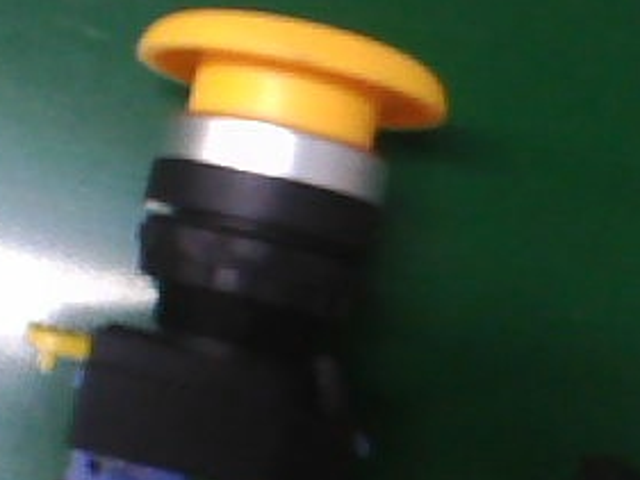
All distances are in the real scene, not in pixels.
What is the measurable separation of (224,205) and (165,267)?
0.011 metres

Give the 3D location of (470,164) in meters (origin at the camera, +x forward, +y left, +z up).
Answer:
(0.171, -0.022, 0.011)

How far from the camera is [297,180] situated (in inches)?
5.27

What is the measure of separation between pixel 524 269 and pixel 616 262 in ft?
0.043

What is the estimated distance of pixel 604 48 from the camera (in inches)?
6.89

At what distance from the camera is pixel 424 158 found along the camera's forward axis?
17.0 cm

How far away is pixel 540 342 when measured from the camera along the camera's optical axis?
169 mm

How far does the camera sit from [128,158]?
6.48 inches

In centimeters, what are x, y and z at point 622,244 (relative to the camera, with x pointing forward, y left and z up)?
(17.2, -4.4, -0.1)

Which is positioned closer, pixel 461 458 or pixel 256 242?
pixel 256 242

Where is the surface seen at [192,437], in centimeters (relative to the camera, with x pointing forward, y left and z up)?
(12.9, 1.5, -2.3)

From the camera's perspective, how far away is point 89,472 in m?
0.132

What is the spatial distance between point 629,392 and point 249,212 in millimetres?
69

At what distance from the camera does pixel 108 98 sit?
0.165m

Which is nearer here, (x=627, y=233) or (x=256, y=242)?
(x=256, y=242)

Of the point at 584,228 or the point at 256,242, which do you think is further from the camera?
the point at 584,228

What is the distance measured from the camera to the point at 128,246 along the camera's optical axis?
16.3 centimetres

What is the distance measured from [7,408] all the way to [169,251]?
0.139ft

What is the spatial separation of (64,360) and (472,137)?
69 millimetres

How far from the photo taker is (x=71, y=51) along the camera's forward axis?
0.166 meters
